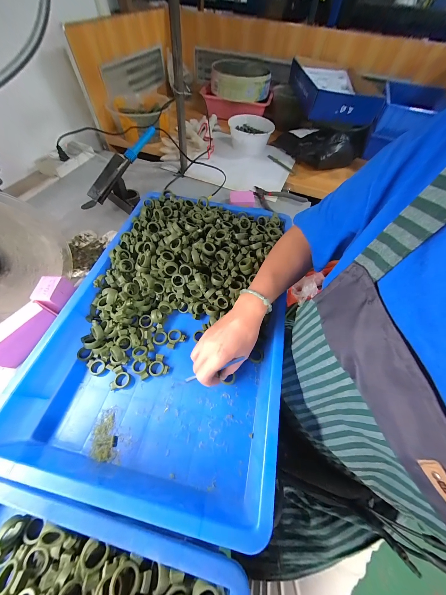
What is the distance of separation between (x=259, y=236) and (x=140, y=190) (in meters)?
0.51

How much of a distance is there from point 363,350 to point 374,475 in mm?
181

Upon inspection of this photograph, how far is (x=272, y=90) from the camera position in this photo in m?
0.88

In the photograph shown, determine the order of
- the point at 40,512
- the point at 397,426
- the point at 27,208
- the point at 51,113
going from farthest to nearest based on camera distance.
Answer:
the point at 51,113, the point at 27,208, the point at 40,512, the point at 397,426

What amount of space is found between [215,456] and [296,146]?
38.23 inches

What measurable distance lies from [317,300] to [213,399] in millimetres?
234

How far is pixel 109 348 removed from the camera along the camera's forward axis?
1.173 feet

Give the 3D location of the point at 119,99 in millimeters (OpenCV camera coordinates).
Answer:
(-425, -813, 830)

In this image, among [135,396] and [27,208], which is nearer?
[135,396]

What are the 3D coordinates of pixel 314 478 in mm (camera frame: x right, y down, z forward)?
(156, 308, 342)

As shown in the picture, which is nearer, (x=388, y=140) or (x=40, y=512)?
(x=40, y=512)

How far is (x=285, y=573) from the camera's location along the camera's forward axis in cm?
36.2

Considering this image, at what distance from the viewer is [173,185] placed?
0.71 metres

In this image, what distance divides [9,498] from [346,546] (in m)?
0.51

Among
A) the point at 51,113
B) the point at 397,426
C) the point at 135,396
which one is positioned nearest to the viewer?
the point at 397,426

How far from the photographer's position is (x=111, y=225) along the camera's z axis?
1.959ft

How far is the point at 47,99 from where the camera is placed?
71.6 cm

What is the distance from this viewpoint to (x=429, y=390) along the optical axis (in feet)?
0.52

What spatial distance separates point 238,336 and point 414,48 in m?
1.22

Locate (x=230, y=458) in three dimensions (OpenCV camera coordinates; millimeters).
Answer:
(11, 245, 307)

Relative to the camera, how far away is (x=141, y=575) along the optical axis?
8.35 inches

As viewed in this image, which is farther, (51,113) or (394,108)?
(51,113)

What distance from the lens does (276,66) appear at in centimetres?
100.2
